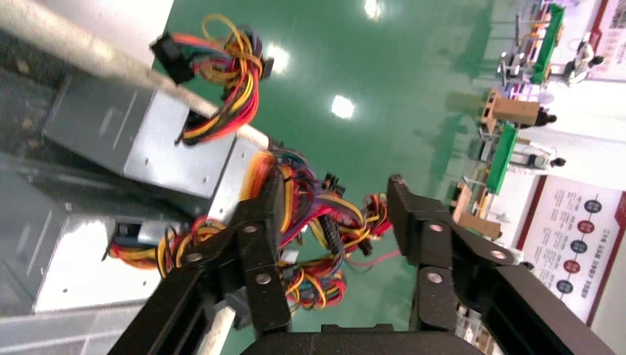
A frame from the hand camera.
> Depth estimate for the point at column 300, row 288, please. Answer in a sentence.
It's 336 millimeters away.
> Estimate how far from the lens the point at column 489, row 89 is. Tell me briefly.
Somewhere near 5183 millimeters.
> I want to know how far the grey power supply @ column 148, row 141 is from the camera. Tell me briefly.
Close to 226 millimeters.
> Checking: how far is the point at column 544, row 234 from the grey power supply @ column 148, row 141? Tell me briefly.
Estimated: 6247 millimeters.
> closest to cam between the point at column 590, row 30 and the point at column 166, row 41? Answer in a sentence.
The point at column 166, row 41 is nearer the lens.
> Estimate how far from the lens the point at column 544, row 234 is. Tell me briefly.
Approximately 5115 millimeters.
